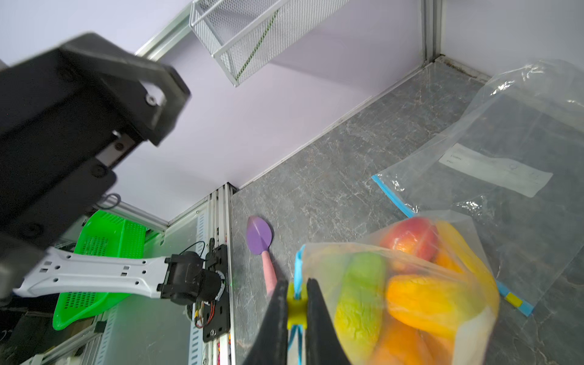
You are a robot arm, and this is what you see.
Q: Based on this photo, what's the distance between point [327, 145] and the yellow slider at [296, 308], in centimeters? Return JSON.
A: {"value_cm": 51.0}
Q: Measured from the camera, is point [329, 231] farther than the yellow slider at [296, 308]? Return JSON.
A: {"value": true}
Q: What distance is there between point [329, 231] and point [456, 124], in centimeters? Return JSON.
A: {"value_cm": 32.8}
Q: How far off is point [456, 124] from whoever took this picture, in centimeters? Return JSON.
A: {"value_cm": 41.4}
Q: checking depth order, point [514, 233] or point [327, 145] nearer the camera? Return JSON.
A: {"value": "point [514, 233]"}
